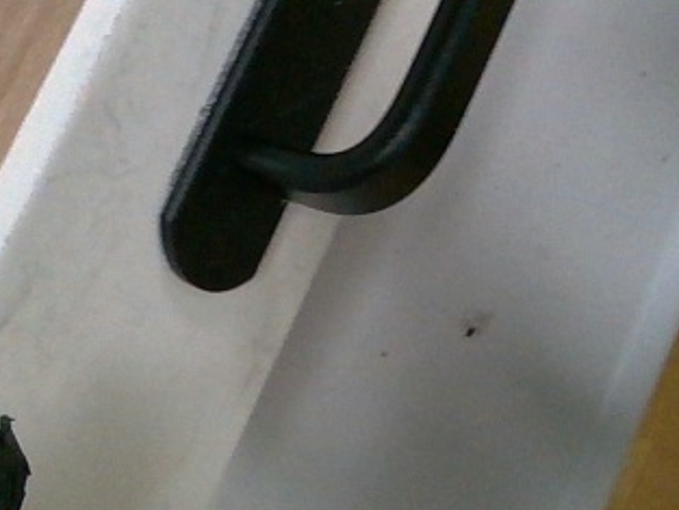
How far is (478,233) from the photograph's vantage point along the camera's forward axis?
0.30 meters

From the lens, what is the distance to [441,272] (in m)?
0.30

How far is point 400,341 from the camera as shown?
30.2 cm

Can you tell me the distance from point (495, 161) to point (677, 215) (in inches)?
2.45

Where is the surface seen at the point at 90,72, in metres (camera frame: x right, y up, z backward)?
(-0.035, 0.026, -0.119)

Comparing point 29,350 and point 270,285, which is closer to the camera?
point 29,350

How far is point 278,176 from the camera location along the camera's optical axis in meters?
0.14

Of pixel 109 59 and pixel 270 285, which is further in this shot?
pixel 270 285

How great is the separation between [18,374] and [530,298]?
0.20 metres

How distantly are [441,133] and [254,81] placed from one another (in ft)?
0.10

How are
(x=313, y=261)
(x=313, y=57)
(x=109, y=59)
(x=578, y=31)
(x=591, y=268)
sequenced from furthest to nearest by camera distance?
(x=578, y=31), (x=591, y=268), (x=313, y=261), (x=313, y=57), (x=109, y=59)

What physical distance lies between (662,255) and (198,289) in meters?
0.18

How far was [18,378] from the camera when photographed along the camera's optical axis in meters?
0.12

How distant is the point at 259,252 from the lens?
0.16 metres

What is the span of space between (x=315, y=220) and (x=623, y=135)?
161 millimetres

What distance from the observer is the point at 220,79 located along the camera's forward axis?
0.14 meters

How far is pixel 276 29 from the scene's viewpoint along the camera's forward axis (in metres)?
0.14

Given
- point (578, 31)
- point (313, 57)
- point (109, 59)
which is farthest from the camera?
point (578, 31)

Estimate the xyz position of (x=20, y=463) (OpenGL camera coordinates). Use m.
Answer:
(-0.038, -0.025, -0.101)

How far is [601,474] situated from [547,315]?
5.0 cm

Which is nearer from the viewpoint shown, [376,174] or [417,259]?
[376,174]

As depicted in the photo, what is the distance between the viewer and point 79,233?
4.94 inches

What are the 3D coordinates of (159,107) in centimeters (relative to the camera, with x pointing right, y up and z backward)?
(-2.8, 2.3, -13.1)
